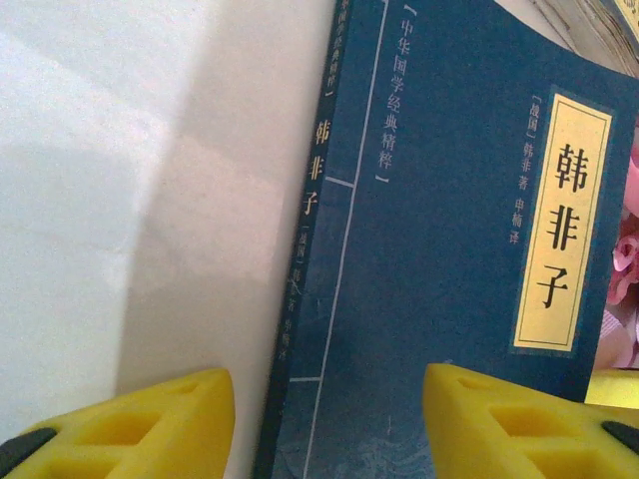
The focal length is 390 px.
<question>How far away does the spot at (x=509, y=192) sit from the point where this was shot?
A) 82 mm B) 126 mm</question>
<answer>B) 126 mm</answer>
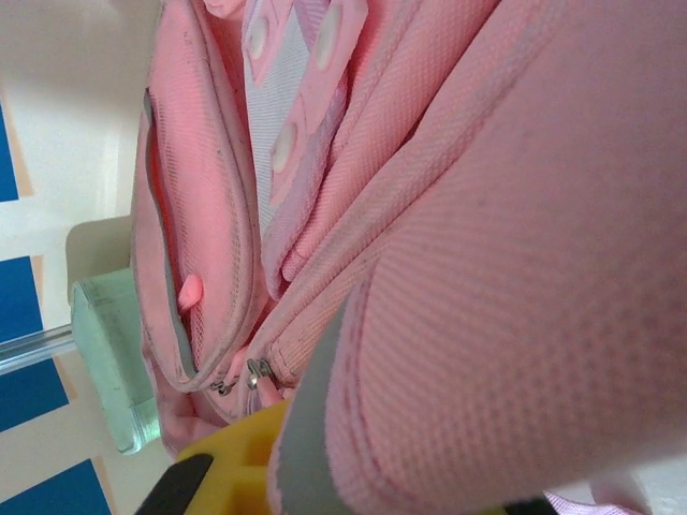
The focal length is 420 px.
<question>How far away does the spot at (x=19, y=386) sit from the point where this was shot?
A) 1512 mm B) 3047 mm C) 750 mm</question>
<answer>C) 750 mm</answer>
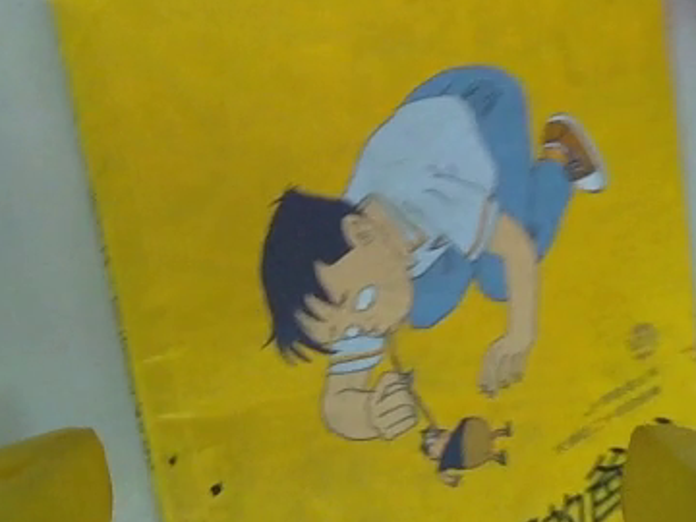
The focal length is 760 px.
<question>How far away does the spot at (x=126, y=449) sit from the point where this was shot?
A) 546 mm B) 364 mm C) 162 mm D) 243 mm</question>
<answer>C) 162 mm</answer>
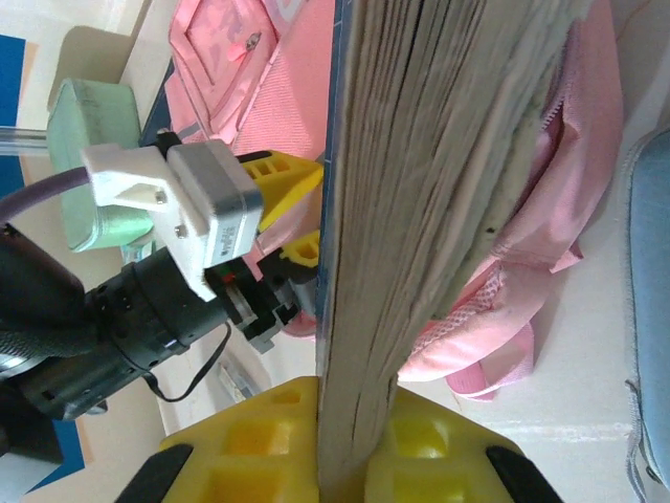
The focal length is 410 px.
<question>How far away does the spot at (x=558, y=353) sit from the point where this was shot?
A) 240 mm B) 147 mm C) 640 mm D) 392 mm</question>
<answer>A) 240 mm</answer>
